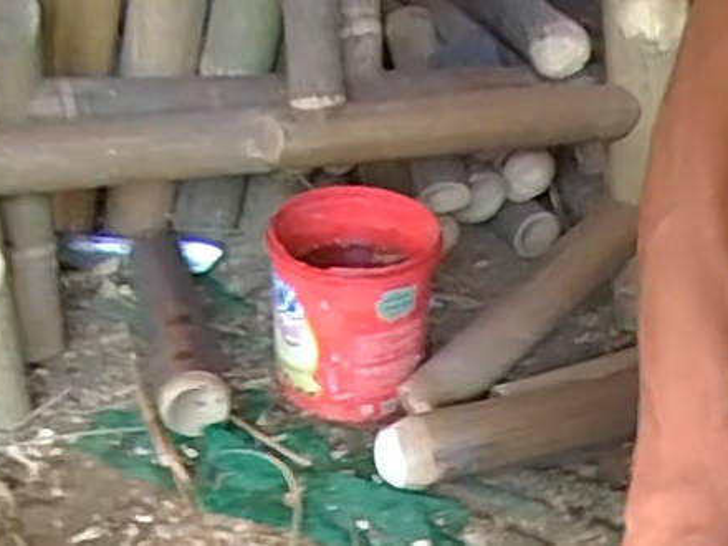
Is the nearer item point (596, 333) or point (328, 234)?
point (328, 234)

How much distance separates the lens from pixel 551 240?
104.8 centimetres

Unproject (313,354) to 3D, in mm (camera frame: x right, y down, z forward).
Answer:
(-41, 66, 768)

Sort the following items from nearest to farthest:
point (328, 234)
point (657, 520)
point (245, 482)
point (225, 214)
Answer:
point (657, 520) → point (245, 482) → point (328, 234) → point (225, 214)

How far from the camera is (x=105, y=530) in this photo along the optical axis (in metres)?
0.688

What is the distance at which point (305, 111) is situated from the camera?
0.780 meters

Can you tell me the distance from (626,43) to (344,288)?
1.261 ft

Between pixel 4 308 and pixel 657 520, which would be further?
pixel 4 308

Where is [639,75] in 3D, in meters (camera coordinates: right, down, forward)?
(0.259, -0.186, 0.897)

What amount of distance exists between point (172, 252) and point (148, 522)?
0.328 m

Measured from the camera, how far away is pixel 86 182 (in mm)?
748

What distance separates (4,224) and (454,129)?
379mm

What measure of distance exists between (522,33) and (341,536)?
1.659ft

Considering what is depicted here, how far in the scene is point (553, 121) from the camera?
868 millimetres

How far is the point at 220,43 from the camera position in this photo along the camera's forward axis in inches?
34.56

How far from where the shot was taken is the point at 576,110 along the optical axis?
88.0cm

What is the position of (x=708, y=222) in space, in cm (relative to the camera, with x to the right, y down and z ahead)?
(13.8, -2.0, 38.2)

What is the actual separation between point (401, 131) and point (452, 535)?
0.330 m

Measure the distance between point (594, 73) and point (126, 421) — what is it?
21.38 inches

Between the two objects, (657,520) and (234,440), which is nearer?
(657,520)

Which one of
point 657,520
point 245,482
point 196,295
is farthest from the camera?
point 196,295

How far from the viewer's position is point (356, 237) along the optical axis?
0.842 m

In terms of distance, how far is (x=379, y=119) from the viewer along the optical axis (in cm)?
79.3
